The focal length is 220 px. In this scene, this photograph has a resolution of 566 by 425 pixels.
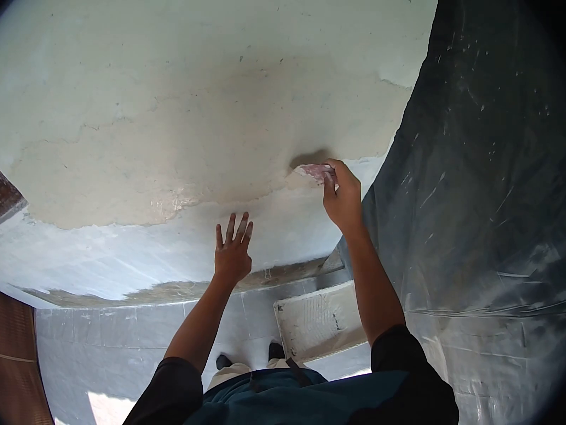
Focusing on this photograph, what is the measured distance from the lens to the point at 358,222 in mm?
363

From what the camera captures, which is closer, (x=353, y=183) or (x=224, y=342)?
(x=353, y=183)

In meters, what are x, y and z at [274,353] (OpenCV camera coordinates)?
(-0.038, 0.838, 1.097)

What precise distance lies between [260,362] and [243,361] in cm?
9.9

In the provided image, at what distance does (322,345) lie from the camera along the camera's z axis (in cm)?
75.4

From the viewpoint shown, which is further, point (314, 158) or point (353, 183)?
point (314, 158)

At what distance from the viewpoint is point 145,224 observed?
0.462 meters

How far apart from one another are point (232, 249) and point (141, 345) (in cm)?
132.8

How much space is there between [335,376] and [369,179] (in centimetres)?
124.4

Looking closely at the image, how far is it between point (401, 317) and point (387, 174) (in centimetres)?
45.6

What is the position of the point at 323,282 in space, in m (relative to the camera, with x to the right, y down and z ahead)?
(0.277, 0.467, 1.390)

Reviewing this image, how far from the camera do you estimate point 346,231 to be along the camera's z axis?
1.212 ft

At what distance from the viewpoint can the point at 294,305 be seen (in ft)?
2.765

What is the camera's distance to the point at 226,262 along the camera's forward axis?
1.530 feet

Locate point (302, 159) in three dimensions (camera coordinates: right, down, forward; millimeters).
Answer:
(39, -106, 426)

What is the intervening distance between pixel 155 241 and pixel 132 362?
1.220 m

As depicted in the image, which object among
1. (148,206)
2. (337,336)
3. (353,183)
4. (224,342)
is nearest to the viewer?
(353,183)

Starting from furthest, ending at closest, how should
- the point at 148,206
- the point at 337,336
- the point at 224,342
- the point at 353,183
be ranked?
the point at 224,342
the point at 337,336
the point at 148,206
the point at 353,183

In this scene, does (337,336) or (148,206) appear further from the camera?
(337,336)

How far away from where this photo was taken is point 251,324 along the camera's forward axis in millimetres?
1217

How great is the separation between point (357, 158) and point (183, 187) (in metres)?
0.379

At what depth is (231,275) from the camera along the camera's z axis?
0.451 metres

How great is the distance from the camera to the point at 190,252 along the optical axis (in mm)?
646
